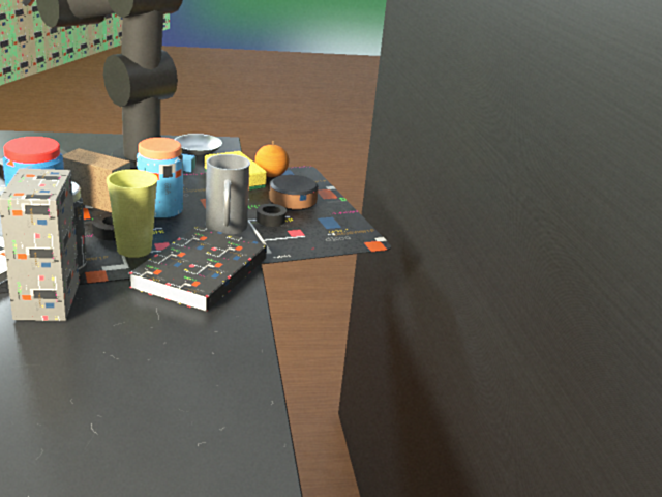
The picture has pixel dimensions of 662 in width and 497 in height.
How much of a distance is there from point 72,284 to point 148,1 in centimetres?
49.7

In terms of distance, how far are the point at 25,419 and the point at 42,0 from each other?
0.88 meters

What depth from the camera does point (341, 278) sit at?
2.73 m

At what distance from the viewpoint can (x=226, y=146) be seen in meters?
1.59

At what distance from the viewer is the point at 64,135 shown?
5.150 ft

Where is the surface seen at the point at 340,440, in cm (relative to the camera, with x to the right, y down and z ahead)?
(2.5, 49.1, 197.2)

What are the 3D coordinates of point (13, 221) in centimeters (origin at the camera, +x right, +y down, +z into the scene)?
(-37.4, -3.2, 90.2)

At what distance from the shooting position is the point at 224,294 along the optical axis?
3.486ft

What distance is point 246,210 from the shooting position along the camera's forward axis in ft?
4.05

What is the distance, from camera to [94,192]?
125.9 cm

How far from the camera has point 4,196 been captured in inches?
35.23

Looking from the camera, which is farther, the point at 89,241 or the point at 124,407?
the point at 89,241

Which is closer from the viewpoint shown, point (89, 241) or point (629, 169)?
point (629, 169)

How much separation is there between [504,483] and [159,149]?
705mm

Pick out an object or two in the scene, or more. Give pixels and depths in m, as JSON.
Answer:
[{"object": "can", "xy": [294, 192], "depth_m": 1.319}, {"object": "box", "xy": [39, 243], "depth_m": 0.920}, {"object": "book", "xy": [199, 267], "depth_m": 1.079}]

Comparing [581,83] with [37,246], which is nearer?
[581,83]

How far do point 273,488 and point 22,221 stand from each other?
0.43 metres

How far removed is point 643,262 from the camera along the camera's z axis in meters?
0.69
